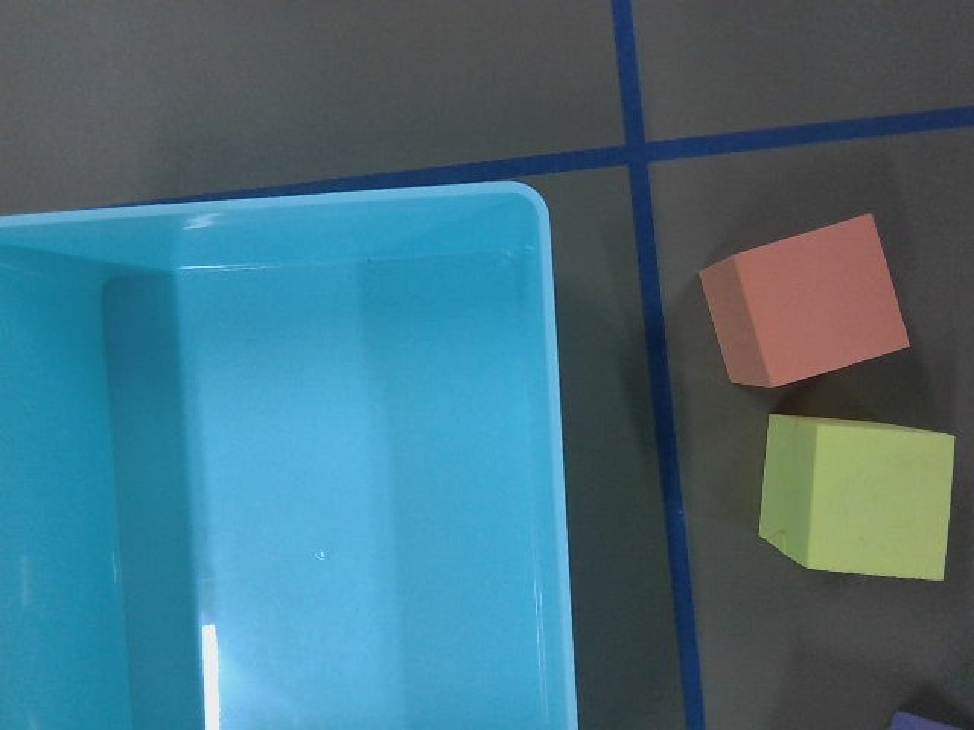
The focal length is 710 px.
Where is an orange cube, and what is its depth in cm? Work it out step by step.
Position in the image: (802, 304)
Edge pixels: (783, 239), (823, 371)
Size in pixels = sqrt((823 - 783)^2 + (371 - 239)^2) = 138 px
True size: about 6.0 cm
Distance from the camera = focal length * true size / size in pixels = 710 * 6.0 / 138 = 30.9 cm
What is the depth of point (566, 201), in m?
0.364
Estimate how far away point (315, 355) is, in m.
0.366
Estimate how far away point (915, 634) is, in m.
0.364
